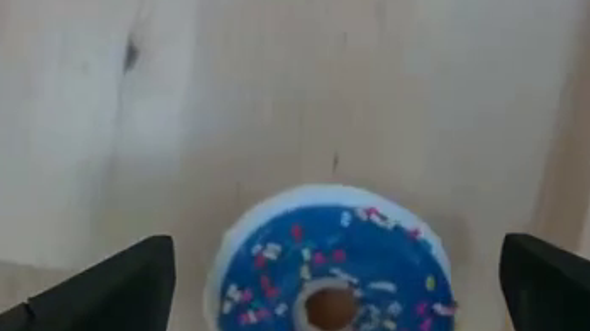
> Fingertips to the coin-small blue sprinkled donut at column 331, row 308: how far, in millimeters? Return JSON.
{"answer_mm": 10}
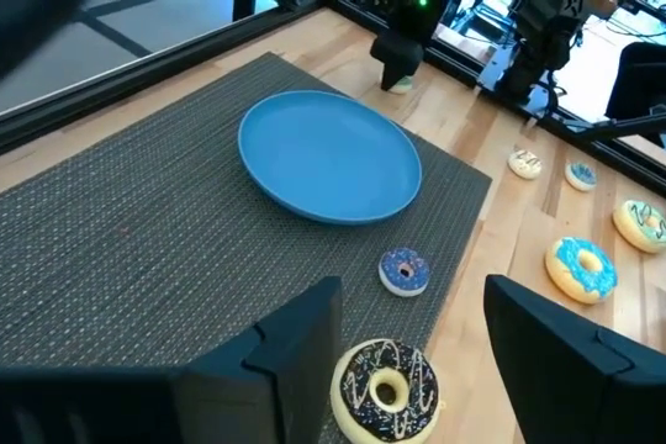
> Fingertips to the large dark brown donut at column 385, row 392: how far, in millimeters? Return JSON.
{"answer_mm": 213}
